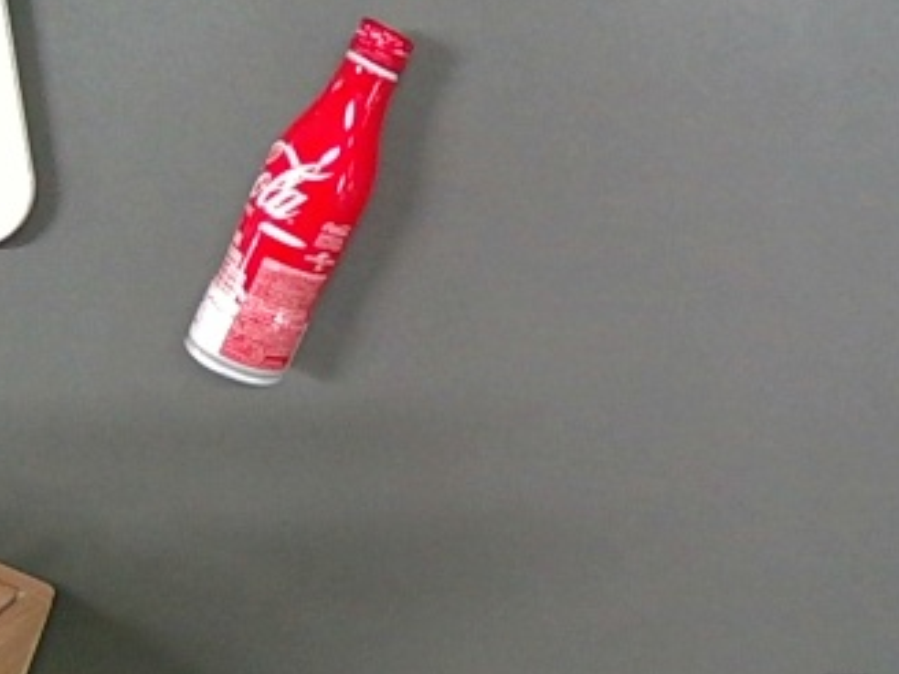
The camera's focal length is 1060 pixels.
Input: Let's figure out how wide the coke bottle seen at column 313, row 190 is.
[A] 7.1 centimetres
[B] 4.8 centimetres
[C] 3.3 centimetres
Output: B
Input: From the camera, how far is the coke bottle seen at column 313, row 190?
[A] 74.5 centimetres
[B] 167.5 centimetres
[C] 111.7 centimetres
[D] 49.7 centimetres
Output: D
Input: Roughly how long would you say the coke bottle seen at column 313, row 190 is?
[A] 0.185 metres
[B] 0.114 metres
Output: A
